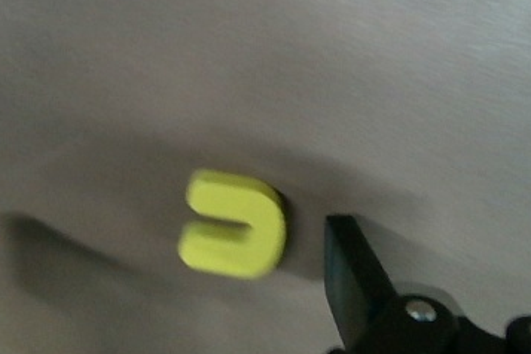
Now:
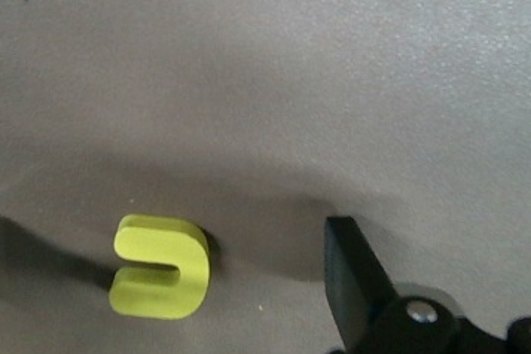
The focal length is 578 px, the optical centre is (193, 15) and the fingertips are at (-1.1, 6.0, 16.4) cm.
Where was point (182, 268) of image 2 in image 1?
[255, 226]
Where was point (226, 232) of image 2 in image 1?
[293, 197]
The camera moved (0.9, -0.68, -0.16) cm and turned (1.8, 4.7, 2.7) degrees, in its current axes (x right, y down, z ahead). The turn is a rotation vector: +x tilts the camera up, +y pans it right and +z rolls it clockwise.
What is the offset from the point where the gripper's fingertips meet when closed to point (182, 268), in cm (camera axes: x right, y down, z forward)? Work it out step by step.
Match in image 1: (255, 226)
Lens distortion: small
Without the rotation = (255, 226) rotated by (-1.8, -4.7, -2.7) degrees = (218, 243)
Parallax in x = 218 - 182 = 36 px
Pixels from centre = 218 - 193 = 25 px
Depth = (focal length × move right - pixels from centre × move ahead) / parallax = (578 × 0.9 - 25 × (-0.16)) / 36 = (520.2 - (-4)) / 36 = 524.2 / 36 = 14.6 cm
Right of the camera = (x - centre x) × depth / focal length = (182 - 193) × 14.6 / 578 = -0.3 cm
Down from the camera = (y - centre y) × depth / focal length = (268 - 15) × 14.6 / 578 = 6.4 cm
From the fingertips = (right, down, depth) - fingertips = (-0.3, 6.4, 14.6) - (-1.1, 6.0, 16.4) = (0.8, 0.4, -1.8) cm
Between the fingers? yes
